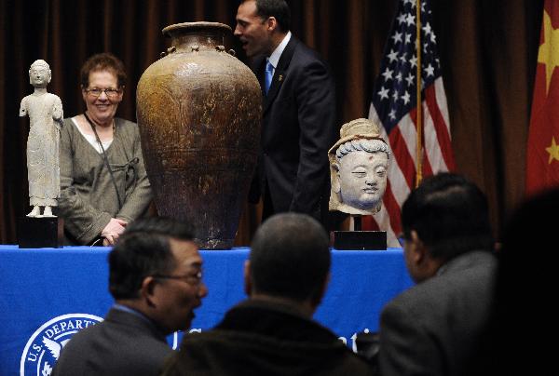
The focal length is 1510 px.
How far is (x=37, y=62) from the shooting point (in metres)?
6.24

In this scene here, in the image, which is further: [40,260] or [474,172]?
[474,172]

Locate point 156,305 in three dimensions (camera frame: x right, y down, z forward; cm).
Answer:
(-29, 28, 361)

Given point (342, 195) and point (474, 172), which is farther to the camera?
point (474, 172)

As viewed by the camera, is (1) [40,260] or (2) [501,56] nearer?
(1) [40,260]

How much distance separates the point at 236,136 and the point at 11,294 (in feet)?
3.70

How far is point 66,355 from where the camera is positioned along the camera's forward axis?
348cm

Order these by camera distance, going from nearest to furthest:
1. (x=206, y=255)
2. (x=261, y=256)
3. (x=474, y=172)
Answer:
1. (x=261, y=256)
2. (x=206, y=255)
3. (x=474, y=172)

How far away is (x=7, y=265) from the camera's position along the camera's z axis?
18.7 ft

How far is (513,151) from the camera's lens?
10.1 meters

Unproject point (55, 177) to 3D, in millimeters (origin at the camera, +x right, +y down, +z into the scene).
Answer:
(-910, -44, 6149)

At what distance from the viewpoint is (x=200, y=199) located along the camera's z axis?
20.1ft

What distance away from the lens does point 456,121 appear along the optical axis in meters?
9.99

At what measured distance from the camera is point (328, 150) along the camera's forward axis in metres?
6.58

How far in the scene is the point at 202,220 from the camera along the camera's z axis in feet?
20.2

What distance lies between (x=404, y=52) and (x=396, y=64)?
0.30ft

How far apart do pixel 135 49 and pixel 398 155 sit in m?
2.00

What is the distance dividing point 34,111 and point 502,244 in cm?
454

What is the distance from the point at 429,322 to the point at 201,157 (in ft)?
10.2

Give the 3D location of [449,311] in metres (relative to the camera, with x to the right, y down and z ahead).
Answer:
(0.34, 0.25, 3.05)

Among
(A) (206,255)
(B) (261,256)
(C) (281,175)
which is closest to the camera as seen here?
(B) (261,256)

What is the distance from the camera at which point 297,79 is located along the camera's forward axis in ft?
21.9

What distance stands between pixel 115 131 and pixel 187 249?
3427 mm
